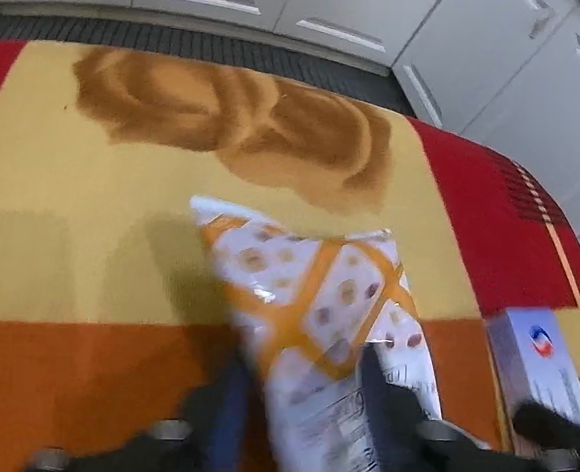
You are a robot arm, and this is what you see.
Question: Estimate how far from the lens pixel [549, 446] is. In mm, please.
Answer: Around 133 mm.

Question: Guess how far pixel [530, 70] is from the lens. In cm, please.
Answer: Around 82.7 cm.

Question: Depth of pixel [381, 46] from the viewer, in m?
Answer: Around 1.286 m.

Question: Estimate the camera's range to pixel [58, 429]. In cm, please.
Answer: Around 10.3 cm.

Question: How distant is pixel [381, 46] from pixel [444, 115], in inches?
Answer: Around 14.4 in.

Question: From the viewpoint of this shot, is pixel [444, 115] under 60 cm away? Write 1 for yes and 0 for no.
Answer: 0

